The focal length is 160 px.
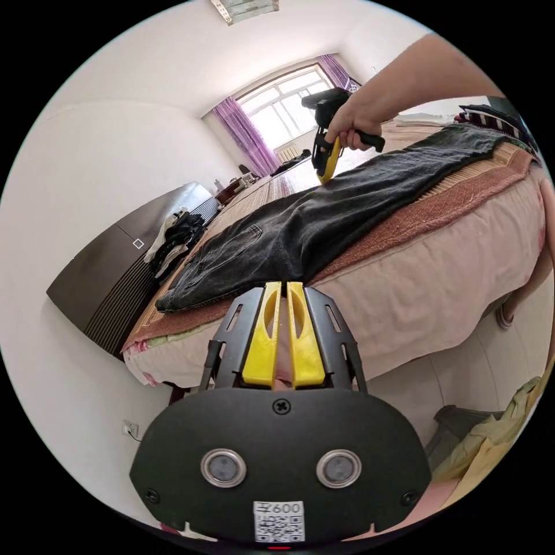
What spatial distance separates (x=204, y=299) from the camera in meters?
0.40

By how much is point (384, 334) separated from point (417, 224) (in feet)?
0.63

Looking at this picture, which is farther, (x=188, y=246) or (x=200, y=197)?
(x=200, y=197)

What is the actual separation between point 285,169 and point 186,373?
2.12 metres

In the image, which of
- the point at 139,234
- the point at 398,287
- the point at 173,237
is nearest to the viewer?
the point at 398,287

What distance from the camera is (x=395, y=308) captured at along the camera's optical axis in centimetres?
21.5

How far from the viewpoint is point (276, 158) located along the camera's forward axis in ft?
14.86

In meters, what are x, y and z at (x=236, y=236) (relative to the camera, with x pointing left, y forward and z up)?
(0.151, 0.550, 0.160)

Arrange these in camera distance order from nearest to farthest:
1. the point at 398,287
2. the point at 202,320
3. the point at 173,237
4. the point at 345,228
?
the point at 398,287 < the point at 345,228 < the point at 202,320 < the point at 173,237

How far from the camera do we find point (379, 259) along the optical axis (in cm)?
22.8

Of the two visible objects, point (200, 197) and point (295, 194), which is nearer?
point (295, 194)

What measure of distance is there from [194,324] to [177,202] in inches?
102.26

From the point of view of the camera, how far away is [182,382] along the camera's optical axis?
0.52m

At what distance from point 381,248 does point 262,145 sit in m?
5.97

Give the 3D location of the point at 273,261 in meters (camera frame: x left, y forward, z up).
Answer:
(0.013, 0.333, 0.044)

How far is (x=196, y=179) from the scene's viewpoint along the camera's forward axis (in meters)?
2.78

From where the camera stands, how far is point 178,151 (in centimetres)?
247.5

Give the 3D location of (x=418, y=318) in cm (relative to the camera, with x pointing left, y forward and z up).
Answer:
(-22.6, 20.4, -5.8)

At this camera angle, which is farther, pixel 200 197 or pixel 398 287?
pixel 200 197

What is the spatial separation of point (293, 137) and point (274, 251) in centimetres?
614.3

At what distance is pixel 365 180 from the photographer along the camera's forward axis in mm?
380

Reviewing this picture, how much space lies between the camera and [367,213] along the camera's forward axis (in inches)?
10.75

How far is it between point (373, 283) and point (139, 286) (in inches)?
71.05
